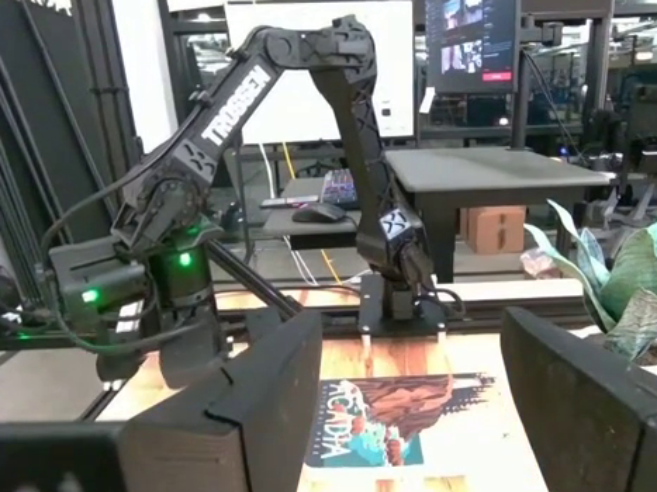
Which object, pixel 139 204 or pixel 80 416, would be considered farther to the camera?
pixel 80 416

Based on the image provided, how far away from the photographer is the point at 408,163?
1256 millimetres

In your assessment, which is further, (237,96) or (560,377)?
(237,96)

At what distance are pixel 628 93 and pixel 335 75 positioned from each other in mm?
2027

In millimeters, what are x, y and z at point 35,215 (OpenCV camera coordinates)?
(-1551, -161, 2574)

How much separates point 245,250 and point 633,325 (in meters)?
3.15

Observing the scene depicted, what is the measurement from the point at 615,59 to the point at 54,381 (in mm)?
3975

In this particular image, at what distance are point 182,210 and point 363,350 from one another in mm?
319

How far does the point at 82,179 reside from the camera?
2763mm

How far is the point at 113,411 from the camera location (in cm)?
54.8

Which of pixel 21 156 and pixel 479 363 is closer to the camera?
pixel 479 363

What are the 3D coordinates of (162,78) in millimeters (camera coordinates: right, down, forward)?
(-1121, -1147, 3209)

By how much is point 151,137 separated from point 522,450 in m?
3.36

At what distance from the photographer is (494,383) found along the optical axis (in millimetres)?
518

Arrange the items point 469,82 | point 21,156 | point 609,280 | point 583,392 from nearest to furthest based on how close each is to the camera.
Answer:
point 583,392 < point 609,280 < point 469,82 < point 21,156

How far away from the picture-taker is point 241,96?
1.462 feet

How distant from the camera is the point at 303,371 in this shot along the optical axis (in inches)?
3.37

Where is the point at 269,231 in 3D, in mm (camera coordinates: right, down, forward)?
(-125, -32, 1007)

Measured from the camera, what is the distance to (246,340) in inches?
26.27

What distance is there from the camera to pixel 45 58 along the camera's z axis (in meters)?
2.54

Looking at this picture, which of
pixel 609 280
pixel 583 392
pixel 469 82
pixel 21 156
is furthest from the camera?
pixel 21 156

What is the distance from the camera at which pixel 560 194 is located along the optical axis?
3.089ft

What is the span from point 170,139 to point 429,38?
1080 millimetres
